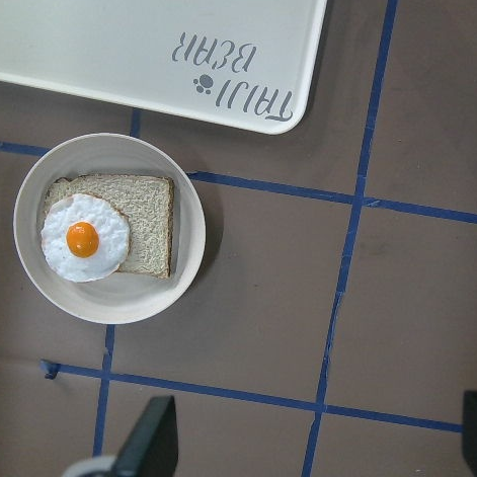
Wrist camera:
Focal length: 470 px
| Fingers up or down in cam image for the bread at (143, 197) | up |
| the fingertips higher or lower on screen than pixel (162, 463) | higher |
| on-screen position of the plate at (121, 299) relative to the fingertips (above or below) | above |
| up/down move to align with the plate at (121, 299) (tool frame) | 46 mm down |
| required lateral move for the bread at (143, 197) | left |
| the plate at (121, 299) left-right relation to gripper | left |
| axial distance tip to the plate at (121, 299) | 351 mm |
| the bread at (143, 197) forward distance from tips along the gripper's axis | 335 mm |
